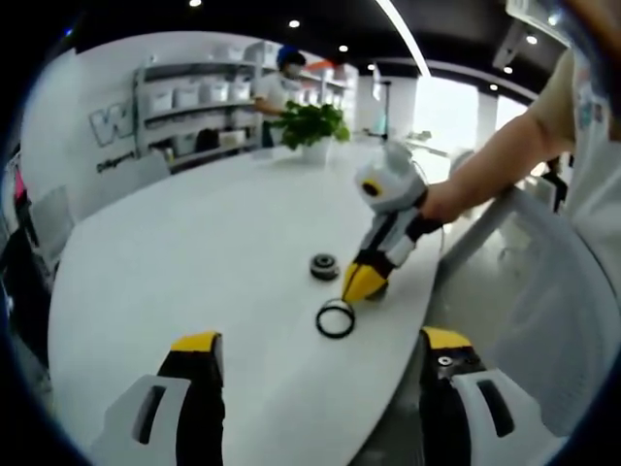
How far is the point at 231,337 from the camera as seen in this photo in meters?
0.20

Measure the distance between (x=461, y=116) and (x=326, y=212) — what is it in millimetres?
5269

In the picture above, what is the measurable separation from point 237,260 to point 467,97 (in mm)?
5681

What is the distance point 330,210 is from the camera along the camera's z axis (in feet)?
1.59

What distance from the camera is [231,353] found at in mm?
187

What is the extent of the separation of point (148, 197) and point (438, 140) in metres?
5.37

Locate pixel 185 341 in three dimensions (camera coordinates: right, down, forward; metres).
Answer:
(-0.069, 0.054, 0.084)

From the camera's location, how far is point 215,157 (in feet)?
7.34

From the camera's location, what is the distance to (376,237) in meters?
0.25

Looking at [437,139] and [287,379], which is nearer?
[287,379]

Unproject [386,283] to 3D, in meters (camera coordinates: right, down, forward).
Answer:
(0.091, 0.059, 0.253)

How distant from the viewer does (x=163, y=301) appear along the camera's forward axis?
234 millimetres

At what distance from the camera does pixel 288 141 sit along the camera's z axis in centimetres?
85.2

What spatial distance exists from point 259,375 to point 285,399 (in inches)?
1.47

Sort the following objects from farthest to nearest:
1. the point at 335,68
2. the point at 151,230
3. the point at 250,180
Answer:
the point at 335,68 > the point at 250,180 > the point at 151,230

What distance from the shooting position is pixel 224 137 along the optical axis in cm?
206.1

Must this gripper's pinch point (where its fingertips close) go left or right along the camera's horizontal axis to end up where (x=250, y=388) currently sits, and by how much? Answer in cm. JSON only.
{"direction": "left", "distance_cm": 6.8}

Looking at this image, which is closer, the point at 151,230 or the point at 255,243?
the point at 255,243

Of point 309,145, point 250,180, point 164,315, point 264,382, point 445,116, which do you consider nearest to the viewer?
point 264,382

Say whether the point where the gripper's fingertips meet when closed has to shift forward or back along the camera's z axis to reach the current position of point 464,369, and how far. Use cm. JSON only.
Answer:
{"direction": "back", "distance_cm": 5.9}

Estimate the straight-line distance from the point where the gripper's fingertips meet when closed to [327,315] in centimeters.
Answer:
12.9

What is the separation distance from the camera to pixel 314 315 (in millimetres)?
240

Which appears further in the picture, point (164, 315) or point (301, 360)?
point (164, 315)

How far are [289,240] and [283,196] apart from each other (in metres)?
0.22

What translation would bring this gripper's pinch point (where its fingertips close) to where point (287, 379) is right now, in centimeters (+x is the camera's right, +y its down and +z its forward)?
(-3.2, 8.1, 5.4)

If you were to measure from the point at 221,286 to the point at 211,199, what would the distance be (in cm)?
37.9

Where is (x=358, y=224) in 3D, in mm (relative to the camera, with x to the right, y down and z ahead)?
(88, -29, 426)
